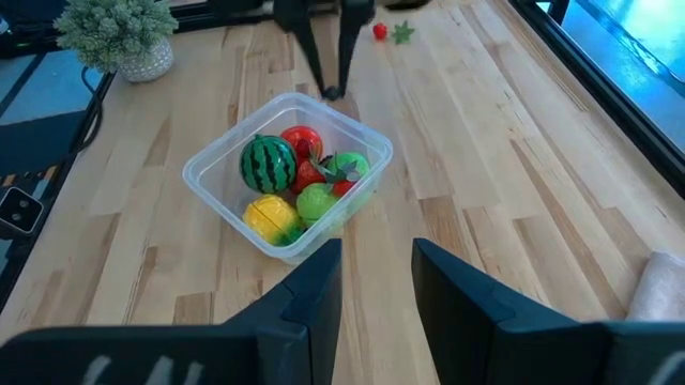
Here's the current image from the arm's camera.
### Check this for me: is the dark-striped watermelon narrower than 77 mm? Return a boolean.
true

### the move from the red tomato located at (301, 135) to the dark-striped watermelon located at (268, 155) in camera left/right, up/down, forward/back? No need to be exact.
left by 31 mm; down by 26 mm; back by 30 mm

